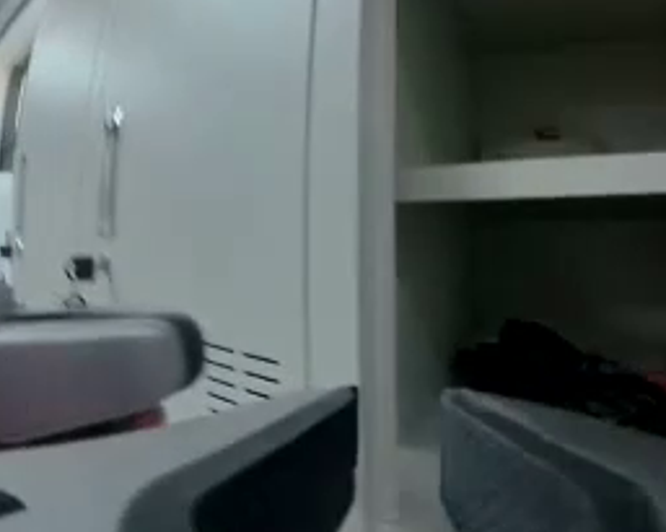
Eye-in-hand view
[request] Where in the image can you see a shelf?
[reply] (633, 172)
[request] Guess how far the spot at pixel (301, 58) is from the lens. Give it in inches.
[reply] 7.7 inches.
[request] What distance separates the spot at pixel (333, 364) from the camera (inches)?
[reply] 7.9 inches.
